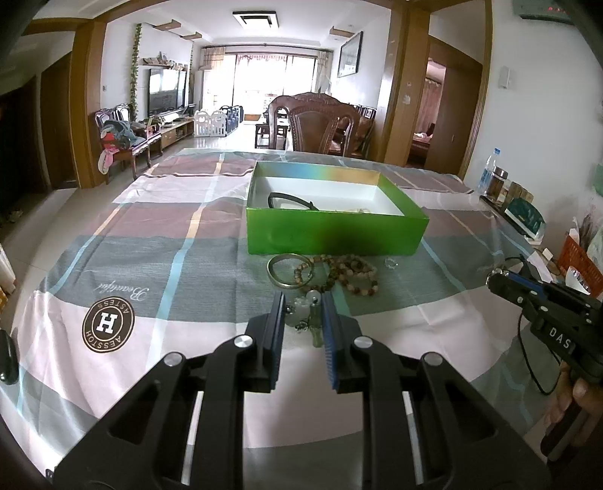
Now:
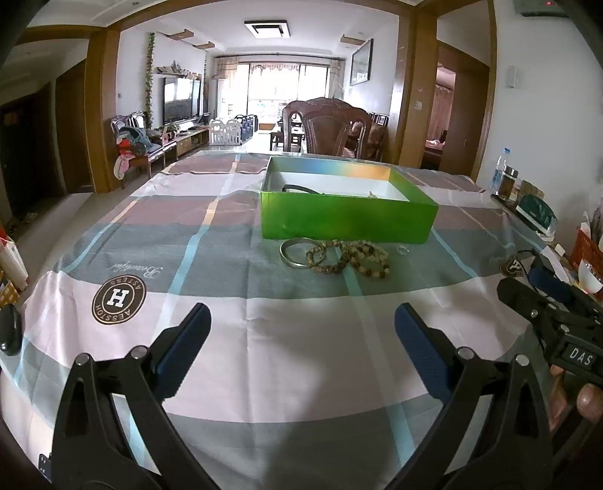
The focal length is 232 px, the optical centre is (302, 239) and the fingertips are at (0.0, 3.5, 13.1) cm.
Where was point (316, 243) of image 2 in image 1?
[303, 259]
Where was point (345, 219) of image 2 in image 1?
[333, 234]
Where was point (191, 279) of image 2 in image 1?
[179, 302]
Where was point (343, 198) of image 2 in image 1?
[331, 213]
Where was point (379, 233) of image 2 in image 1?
[368, 246]
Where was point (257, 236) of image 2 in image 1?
[243, 251]
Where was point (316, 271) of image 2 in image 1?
[304, 291]
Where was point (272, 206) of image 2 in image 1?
[258, 223]
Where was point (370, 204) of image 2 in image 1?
[359, 219]
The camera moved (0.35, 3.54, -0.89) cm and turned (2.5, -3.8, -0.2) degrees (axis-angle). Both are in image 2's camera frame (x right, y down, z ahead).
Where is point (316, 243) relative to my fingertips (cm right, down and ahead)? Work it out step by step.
Same point in image 1: (303, 259)
Lens distortion: small
Without the rotation = (303, 259) rotated by (-2.5, 3.8, 0.2) degrees = (318, 269)
Parallax in y = 269 - 243 = 26 px
Pixels from centre = 269 - 239 = 30 px
Depth = (focal length · move down - pixels from centre · move ahead) / parallax = (232 · 3.54 - 30 · (-0.89)) / 26 = (821.28 - (-26.7)) / 26 = 847.98 / 26 = 32.6 cm
Right of the camera = (x - centre x) · depth / focal length = (316 - 302) · 32.6 / 232 = 2.0 cm
Down from the camera = (y - centre y) · depth / focal length = (243 - 239) · 32.6 / 232 = 0.6 cm
Offset = (right, down, depth) - fingertips = (2.0, 0.6, 32.6) - (0.0, 3.5, 13.1) = (2.0, -2.9, 19.5) cm
Would closing now pinch that exact spot? no
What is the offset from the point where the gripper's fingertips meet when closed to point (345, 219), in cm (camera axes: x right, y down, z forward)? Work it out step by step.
Same point in image 1: (333, 234)
Lens distortion: small
Without the rotation = (333, 234) rotated by (-2.5, 3.8, 0.2) degrees = (349, 244)
Parallax in y = 244 - 219 = 25 px
Pixels from centre = 244 - 239 = 5 px
Depth = (focal length · move down - pixels from centre · move ahead) / parallax = (232 · 3.54 - 5 · (-0.89)) / 25 = (821.28 - (-4.45)) / 25 = 825.73 / 25 = 33.0 cm
Right of the camera = (x - centre x) · depth / focal length = (345 - 302) · 33.0 / 232 = 6.1 cm
Down from the camera = (y - centre y) · depth / focal length = (219 - 239) · 33.0 / 232 = -2.8 cm
Offset = (right, down, depth) - fingertips = (6.1, -2.8, 33.0) - (0.0, 3.5, 13.1) = (6.1, -6.3, 19.9) cm
Would closing now pinch that exact spot? no
